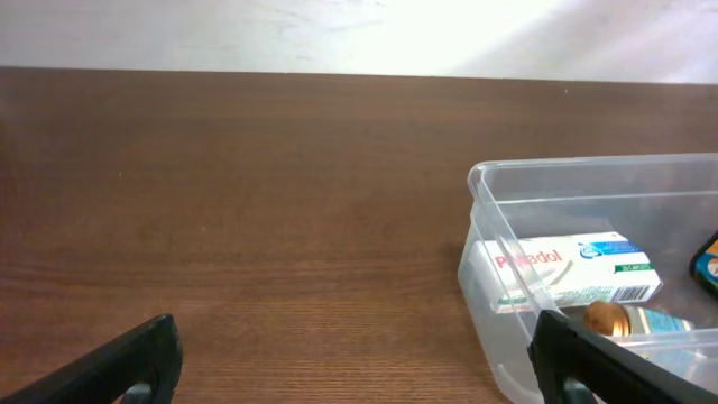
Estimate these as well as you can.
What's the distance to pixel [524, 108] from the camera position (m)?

Around 0.525 m.

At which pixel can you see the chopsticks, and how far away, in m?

No chopsticks in view, so I can't say.

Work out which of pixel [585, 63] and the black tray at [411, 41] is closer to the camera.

There isn't a black tray in this view.

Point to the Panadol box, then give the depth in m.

[561, 269], 0.256 m

